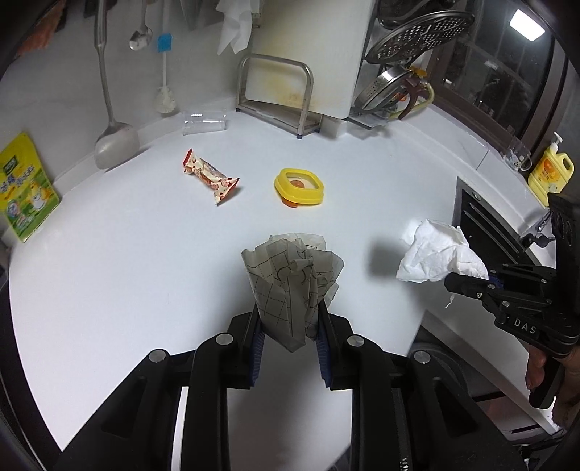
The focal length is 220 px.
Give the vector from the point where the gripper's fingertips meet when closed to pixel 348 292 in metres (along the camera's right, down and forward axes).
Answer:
(0.067, 0.023, 0.113)

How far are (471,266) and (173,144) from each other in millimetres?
508

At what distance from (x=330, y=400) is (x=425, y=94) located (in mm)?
809

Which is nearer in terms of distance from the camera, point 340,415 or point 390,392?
point 390,392

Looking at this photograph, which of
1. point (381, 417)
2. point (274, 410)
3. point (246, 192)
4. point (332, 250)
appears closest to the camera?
point (381, 417)

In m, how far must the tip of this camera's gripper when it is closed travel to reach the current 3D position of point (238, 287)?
0.111

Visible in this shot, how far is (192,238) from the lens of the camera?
10.03 inches

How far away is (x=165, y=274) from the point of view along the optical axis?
220 mm

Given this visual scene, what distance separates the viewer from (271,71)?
383 mm

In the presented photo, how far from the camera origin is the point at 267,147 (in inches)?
15.85

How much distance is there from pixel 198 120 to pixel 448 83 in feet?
2.789

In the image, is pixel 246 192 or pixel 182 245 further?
pixel 246 192

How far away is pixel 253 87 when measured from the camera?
435mm

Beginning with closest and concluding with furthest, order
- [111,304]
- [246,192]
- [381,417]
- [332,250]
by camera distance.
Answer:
[381,417], [111,304], [332,250], [246,192]

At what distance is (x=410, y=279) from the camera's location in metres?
0.176

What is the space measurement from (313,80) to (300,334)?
1.428 feet

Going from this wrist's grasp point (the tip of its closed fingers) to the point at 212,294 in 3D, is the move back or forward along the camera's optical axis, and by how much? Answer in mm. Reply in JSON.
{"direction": "forward", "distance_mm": 87}

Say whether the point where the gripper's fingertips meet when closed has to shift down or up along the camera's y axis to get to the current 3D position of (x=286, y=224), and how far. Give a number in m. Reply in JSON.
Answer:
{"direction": "up", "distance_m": 0.058}

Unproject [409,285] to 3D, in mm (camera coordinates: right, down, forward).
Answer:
(159, 58, 262)

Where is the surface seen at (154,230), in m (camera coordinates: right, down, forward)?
(-0.177, -0.015, 0.252)

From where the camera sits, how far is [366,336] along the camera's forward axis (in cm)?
21.4

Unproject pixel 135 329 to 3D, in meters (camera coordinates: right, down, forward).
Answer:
(-0.159, 0.090, 0.175)

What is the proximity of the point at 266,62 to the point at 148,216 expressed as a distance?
1.331 ft

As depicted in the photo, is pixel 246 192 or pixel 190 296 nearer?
pixel 190 296

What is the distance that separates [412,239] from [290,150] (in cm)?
27.6

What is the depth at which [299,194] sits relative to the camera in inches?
11.74

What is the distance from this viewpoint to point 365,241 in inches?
11.60
